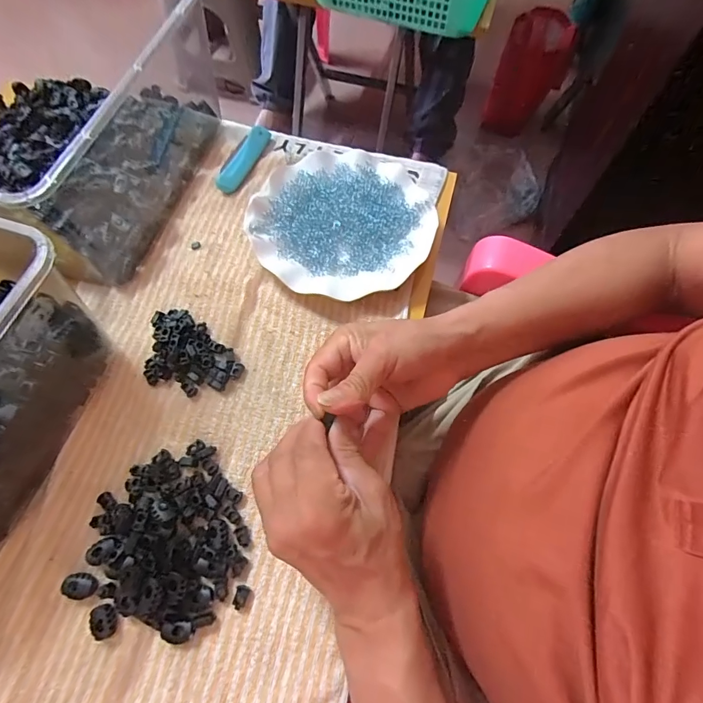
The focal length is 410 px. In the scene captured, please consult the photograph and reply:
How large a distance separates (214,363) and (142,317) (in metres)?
0.094

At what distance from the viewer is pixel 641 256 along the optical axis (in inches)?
13.53

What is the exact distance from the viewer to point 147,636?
0.962ft

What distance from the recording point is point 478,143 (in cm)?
115.7

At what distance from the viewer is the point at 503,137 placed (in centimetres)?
123.8

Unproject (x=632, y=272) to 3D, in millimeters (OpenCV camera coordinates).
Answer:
(230, -65, 338)

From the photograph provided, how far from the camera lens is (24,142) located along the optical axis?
1.494ft

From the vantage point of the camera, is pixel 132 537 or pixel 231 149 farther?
pixel 231 149

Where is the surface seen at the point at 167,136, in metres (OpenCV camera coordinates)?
(-0.208, -0.243, 0.468)

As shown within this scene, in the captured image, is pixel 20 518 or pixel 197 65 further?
pixel 197 65

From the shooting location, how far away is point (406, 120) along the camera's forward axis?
1218 millimetres

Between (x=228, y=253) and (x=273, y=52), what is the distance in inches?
32.79

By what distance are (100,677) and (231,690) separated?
0.092 meters

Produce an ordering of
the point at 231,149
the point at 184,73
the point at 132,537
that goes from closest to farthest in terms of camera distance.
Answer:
the point at 132,537 < the point at 231,149 < the point at 184,73

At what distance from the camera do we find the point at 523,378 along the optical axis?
1.113 ft

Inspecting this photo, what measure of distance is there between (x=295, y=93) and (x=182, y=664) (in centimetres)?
117.5

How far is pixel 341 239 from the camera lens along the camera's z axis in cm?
42.1

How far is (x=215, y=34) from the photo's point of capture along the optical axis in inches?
43.98

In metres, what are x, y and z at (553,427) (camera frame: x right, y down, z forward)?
(0.142, 0.053, 0.290)

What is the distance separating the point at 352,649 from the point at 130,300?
0.354 metres

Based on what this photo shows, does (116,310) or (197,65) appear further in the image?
(197,65)

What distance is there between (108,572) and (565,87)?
1.494m

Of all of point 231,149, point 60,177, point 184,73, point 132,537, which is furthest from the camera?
point 184,73
